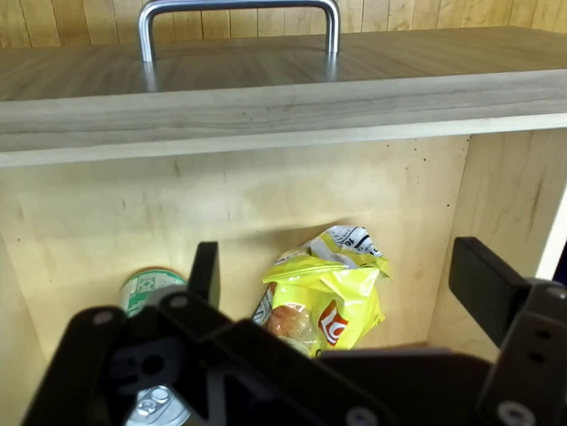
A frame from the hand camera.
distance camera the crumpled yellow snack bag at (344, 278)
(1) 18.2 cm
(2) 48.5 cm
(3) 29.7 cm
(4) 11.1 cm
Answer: 3
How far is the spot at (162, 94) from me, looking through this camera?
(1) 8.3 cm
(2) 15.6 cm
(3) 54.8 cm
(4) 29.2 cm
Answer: 2
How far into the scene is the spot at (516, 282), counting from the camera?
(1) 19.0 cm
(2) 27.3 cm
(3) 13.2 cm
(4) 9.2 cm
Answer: 3
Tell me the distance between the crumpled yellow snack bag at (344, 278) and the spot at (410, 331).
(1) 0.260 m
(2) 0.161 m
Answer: 2
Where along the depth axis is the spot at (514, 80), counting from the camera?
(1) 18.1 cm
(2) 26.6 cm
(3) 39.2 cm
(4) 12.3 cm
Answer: 1
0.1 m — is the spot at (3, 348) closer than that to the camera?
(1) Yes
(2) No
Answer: 2
